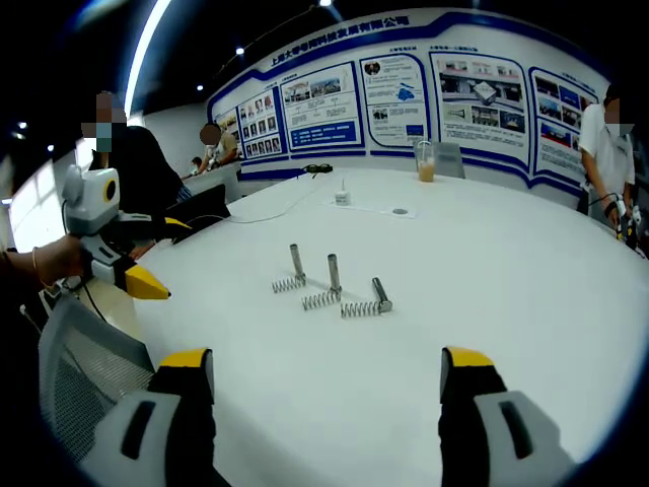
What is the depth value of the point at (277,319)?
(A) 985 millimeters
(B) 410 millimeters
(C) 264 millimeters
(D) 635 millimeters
C
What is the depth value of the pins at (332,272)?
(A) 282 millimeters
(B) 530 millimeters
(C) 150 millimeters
A
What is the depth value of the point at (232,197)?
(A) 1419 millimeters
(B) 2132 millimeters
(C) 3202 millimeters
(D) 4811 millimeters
A
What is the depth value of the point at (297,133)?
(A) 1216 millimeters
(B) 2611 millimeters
B
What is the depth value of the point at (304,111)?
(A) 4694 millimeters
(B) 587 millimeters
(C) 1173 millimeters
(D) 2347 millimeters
D
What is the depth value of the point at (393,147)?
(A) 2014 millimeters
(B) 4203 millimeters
A
